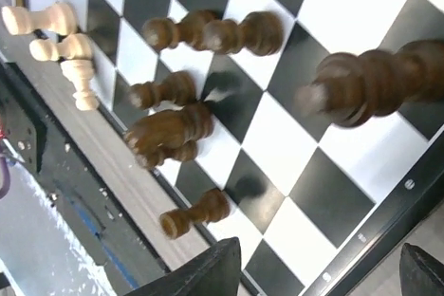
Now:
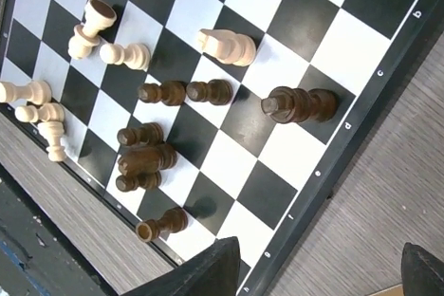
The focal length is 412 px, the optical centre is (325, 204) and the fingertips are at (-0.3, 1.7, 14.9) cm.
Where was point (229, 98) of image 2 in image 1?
[277, 43]
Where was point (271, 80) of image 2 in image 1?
[344, 16]
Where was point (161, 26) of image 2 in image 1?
out of view
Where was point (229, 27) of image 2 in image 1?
out of view
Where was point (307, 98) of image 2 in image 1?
[397, 69]
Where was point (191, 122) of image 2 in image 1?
[229, 76]
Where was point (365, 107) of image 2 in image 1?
out of view
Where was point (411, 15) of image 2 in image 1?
out of view
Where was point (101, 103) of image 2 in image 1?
[125, 38]
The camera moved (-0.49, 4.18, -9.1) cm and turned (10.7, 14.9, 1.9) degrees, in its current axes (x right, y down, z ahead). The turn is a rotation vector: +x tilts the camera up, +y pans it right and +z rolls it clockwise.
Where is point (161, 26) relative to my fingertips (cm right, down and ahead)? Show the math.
Same point in image 1: out of view, so can't triangulate
Estimated depth ≈ 25.1 cm
Right of the camera ≈ -10.1 cm
Down from the camera ≈ -11.0 cm
Offset = (right, down, depth) − fingertips = (-10.1, -11.0, 25.1) − (-0.3, 1.7, 14.9) = (-9.8, -12.7, 10.2) cm
Between the fingers? no
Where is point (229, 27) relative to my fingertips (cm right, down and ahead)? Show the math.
Same point in image 1: out of view, so can't triangulate
Estimated depth ≈ 23.3 cm
Right of the camera = (x − centre x) × depth / focal length = (229 − 325) × 23.3 / 412 = -5.4 cm
Down from the camera = (y − centre y) × depth / focal length = (27 − 204) × 23.3 / 412 = -10.0 cm
Offset = (right, down, depth) − fingertips = (-5.4, -10.0, 23.3) − (-0.3, 1.7, 14.9) = (-5.1, -11.7, 8.4) cm
Between the fingers? no
